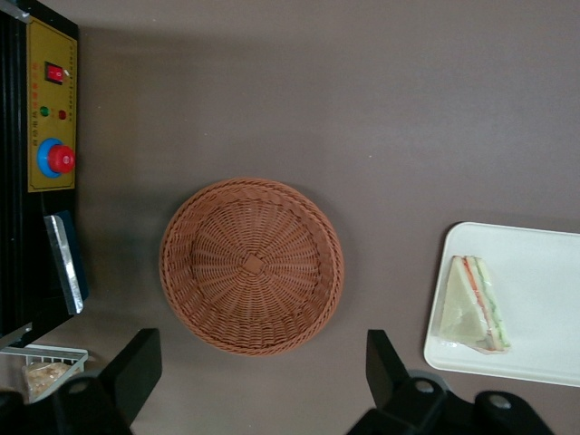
[INFO] the tray at column 545, row 308 depth (from camera) (millimeters): 585
[INFO] deeper of point column 497, row 402 and point column 493, row 19: point column 493, row 19
[INFO] point column 365, row 53 depth estimate (millimeters): 529
[INFO] point column 245, row 275 camera range (millimeters): 596
[INFO] depth at point column 309, row 138 (millimeters): 559
[INFO] range to point column 61, row 276 (millimeters): 511
[INFO] point column 97, row 349 depth value (millimeters): 660
[INFO] the tray at column 545, row 308 / point column 309, row 138 distance (millimeters): 485
